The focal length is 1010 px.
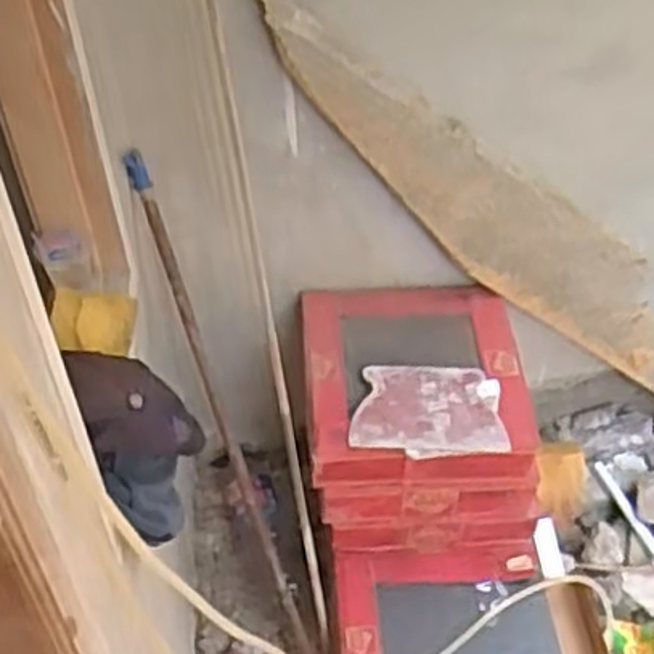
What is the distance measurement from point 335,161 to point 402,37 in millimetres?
199

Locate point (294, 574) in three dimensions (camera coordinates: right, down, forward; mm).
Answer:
(-51, 388, 1562)

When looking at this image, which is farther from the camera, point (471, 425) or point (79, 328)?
point (471, 425)

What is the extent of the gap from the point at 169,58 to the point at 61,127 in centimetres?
23.0

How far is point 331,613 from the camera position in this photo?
1480mm

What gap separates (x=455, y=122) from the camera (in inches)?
53.24

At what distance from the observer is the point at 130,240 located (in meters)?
1.315

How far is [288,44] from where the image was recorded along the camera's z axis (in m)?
1.240

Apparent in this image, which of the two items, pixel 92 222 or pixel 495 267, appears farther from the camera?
pixel 495 267

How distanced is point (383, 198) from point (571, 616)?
659 millimetres

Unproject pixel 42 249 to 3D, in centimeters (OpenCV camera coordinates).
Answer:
(-33.4, -9.1, 116.2)

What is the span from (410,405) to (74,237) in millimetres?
516

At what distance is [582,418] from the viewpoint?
5.955 feet

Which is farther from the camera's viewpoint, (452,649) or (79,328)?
(452,649)

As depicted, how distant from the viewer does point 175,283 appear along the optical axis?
4.464 ft

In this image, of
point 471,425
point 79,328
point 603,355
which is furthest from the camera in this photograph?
point 603,355

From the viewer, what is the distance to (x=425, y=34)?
1.242 meters

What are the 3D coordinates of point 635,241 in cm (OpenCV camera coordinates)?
(44.2, -12.1, 151.3)

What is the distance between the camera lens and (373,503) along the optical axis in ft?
4.688

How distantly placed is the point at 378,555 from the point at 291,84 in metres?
0.687

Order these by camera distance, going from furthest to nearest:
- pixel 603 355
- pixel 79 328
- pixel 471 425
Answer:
1. pixel 603 355
2. pixel 471 425
3. pixel 79 328

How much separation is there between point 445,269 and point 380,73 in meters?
0.347

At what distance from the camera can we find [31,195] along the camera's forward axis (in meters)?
1.138
